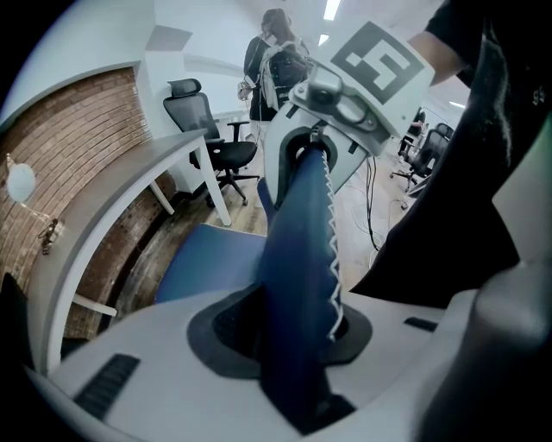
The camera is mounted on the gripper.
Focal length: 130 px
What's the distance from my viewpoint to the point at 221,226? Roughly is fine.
1051 mm
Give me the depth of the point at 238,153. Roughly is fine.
975 mm
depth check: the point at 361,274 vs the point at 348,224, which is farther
The point at 348,224
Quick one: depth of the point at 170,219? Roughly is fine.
1094 mm
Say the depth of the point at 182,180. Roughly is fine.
1105 mm
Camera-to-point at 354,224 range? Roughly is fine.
1065 mm
